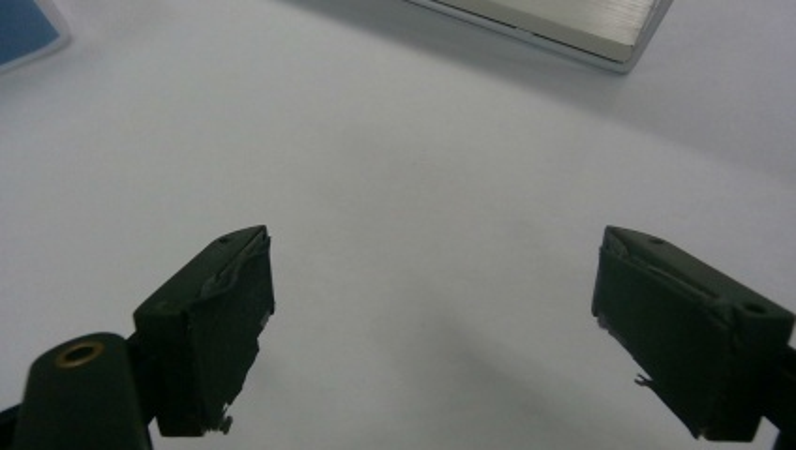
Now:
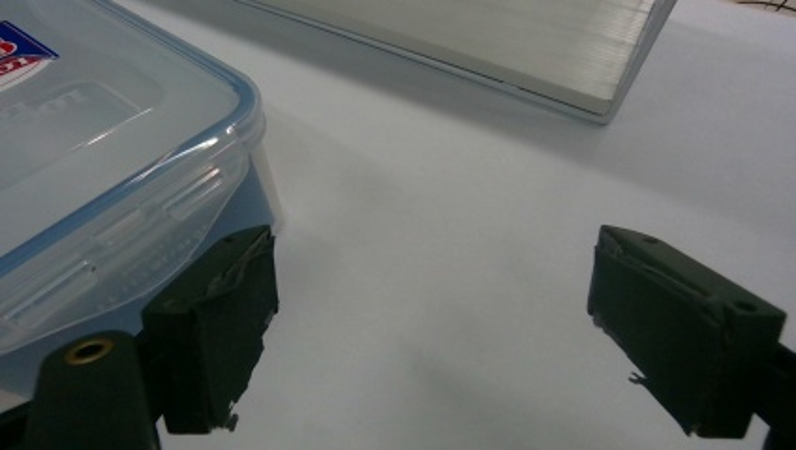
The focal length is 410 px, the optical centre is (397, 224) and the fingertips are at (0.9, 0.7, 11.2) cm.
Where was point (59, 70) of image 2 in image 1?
out of view
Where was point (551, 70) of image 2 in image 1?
[568, 14]
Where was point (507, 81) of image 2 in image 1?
[521, 27]
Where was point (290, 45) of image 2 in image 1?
out of view
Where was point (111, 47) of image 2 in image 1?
out of view
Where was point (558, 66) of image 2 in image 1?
[576, 9]
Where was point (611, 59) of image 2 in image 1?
[633, 1]
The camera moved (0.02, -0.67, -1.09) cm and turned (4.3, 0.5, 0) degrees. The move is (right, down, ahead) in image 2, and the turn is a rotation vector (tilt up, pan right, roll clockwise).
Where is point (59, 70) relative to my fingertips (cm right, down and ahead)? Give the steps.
Same point in image 1: out of view, so can't triangulate
Depth ≈ 13.8 cm
Right of the camera ≈ -11.5 cm
Down from the camera ≈ -5.3 cm
Offset = (right, down, depth) - fingertips = (-11.5, -5.3, 13.8) - (0.9, 0.7, 11.2) = (-12.4, -6.0, 2.6) cm
Between the fingers? no
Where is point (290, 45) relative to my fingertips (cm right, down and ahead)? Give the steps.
Same point in image 1: out of view, so can't triangulate
Depth ≈ 28.3 cm
Right of the camera ≈ -7.5 cm
Down from the camera ≈ -12.5 cm
Offset = (right, down, depth) - fingertips = (-7.5, -12.5, 28.3) - (0.9, 0.7, 11.2) = (-8.4, -13.2, 17.1) cm
Between the fingers? no
